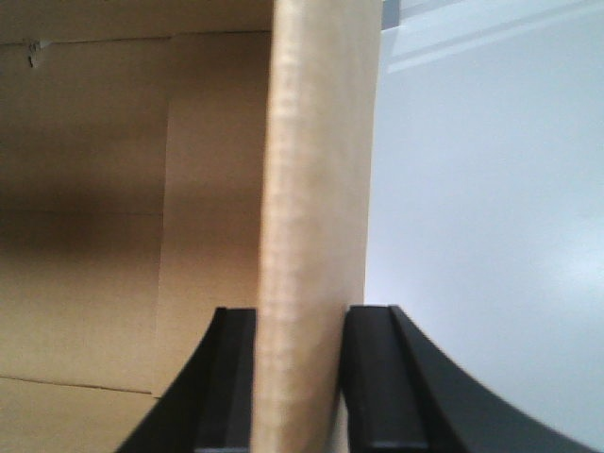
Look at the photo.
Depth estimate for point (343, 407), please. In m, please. Approx. 0.103 metres.
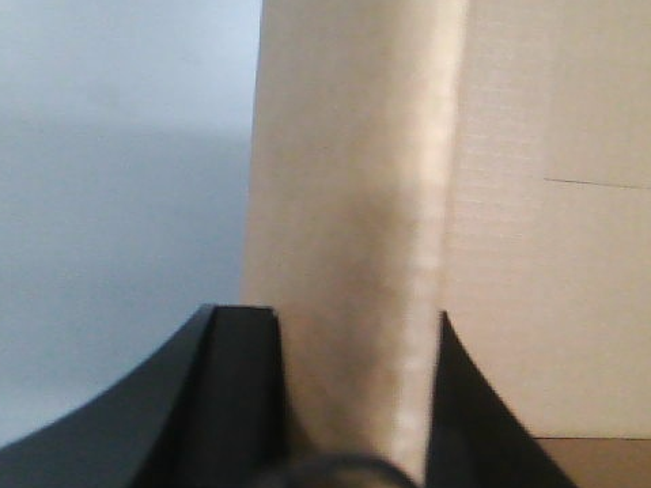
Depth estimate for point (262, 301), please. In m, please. Approx. 0.133 metres.
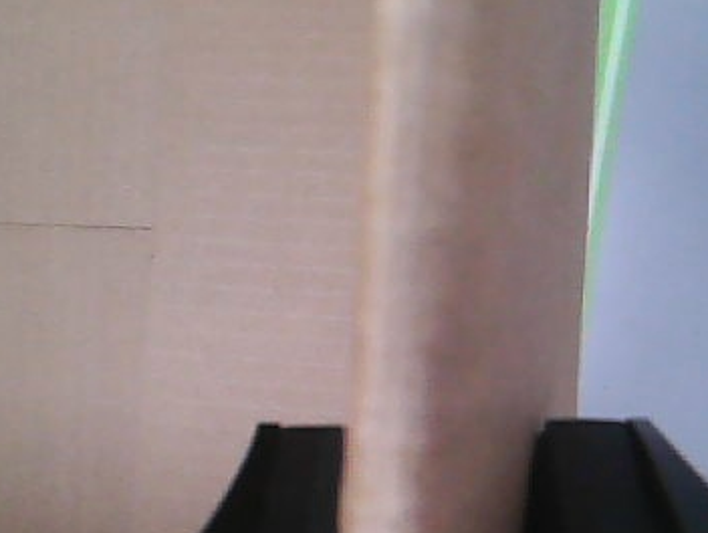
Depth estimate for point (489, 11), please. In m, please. Approx. 0.083 metres.
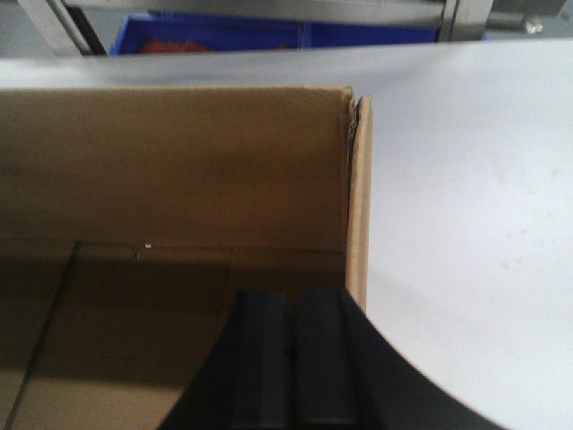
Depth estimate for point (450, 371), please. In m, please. Approx. 0.431 metres.
